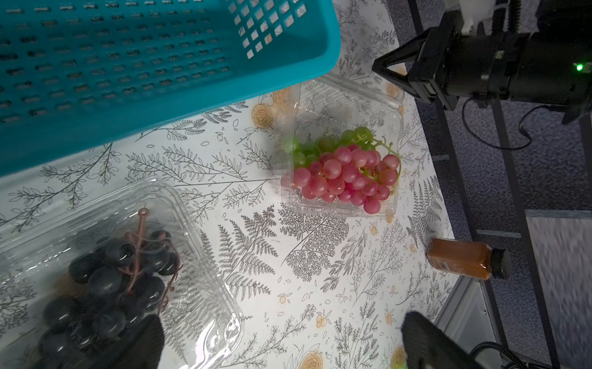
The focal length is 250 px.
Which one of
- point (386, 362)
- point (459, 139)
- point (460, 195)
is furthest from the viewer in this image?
point (460, 195)

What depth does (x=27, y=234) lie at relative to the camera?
0.16 meters

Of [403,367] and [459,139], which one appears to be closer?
[403,367]

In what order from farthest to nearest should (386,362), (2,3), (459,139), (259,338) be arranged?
1. (459,139)
2. (386,362)
3. (259,338)
4. (2,3)

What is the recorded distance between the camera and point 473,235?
58.0 cm

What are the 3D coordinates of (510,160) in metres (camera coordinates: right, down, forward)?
(0.381, -0.041, 0.470)

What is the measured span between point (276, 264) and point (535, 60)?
299 mm

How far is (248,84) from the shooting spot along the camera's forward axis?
149mm

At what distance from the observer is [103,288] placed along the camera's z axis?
0.15m

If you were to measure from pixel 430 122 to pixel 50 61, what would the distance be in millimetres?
588

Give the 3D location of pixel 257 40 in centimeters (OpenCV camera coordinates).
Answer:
(-3.7, -13.0, 23.5)

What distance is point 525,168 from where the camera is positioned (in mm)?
460

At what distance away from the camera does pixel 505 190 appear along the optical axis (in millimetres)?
497

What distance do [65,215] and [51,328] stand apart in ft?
0.23

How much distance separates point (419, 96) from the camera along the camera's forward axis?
311mm

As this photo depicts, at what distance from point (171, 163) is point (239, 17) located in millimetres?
148

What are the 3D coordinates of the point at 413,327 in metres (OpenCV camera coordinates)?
(0.041, 0.047, 0.090)

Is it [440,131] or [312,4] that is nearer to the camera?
[312,4]

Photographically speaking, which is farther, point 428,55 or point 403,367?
point 403,367

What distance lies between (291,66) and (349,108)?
0.21 m

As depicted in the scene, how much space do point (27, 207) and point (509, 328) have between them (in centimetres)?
87.8

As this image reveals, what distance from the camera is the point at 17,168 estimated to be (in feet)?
0.29

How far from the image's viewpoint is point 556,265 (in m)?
0.49
